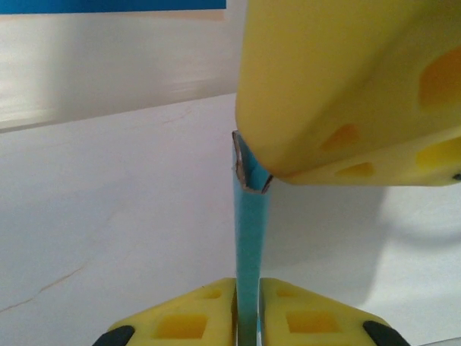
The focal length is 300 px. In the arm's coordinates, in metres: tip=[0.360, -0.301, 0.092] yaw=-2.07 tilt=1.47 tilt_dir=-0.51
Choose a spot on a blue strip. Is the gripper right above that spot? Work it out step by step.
Blue strip: at (251, 201)
Going straight down, the gripper lands: below the image
Offset right in the image ≈ -0.001 m
Offset up in the image ≈ -0.013 m (measured in the arm's xy plane; from this camera angle, the point appears above the landing spot)
Image right, in the arm's axes = (cos(yaw), sin(yaw)) = (cos(-2.07), sin(-2.07)) = (-0.479, -0.878)
Image up, in the arm's axes = (-sin(yaw), cos(yaw)) = (0.878, -0.479)
Move = offset right * image right + offset up * image up = -0.001 * (-0.479, -0.878) + (-0.013) * (0.878, -0.479) = (-0.011, 0.007) m
Target = tip + move = (0.360, -0.301) + (-0.011, 0.007) = (0.349, -0.294) m
Distance to move = sqrt((-0.011)^2 + 0.007^2) = 0.013 m
Lined up (within 0.02 m)? 0.013 < 0.02, so yes
